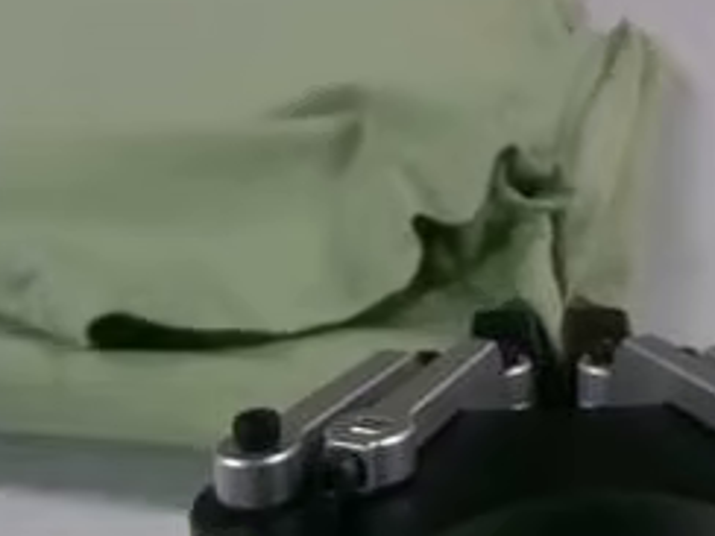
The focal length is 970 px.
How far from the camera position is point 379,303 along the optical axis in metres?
0.270

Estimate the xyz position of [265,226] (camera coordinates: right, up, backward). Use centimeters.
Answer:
(-2.4, 1.2, -28.5)

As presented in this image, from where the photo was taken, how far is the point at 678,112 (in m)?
0.342

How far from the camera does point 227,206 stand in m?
0.289

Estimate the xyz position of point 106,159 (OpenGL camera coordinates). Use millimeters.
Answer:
(-69, 31, -295)

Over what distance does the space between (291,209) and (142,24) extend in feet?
0.388

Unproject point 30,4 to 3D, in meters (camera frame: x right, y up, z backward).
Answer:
(-0.115, 0.096, -0.376)

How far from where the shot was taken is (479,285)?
272mm

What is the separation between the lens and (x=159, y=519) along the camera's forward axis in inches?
8.56

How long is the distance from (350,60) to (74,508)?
0.611 feet

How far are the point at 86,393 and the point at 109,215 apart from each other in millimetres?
57

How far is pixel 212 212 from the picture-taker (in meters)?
0.287

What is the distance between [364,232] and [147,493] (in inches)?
3.38

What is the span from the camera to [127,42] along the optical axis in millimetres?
355

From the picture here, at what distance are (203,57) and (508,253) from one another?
0.138 meters

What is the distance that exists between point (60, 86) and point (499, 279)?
6.18 inches

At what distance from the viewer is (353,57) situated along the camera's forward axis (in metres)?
0.352

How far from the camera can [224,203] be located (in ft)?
0.947
